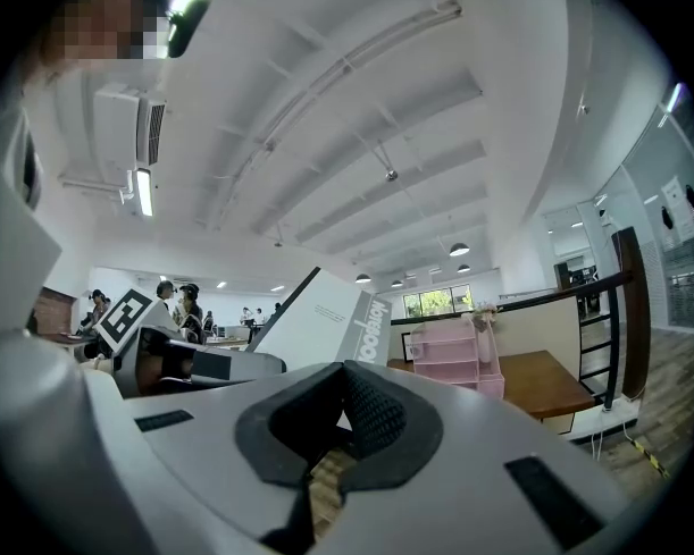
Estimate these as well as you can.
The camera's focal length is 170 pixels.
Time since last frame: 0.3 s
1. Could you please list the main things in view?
Gripper, white notebook, pink organizer, wooden table, people, ceiling lights
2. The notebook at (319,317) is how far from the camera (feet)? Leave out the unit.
0.7
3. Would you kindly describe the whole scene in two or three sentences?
This is a wide fisheye view of a bright indoor space with a white ceiling, lamps and a few people in the background. A grey gripper with dark fingers fills the foreground, with a white notebook just beyond it. To the right are a pink organizer on a wooden surface and a dark railing.
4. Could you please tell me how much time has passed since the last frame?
0.3 s
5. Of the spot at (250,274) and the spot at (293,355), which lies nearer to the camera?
spot at (293,355)
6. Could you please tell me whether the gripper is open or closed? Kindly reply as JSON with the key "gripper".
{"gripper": "closed"}
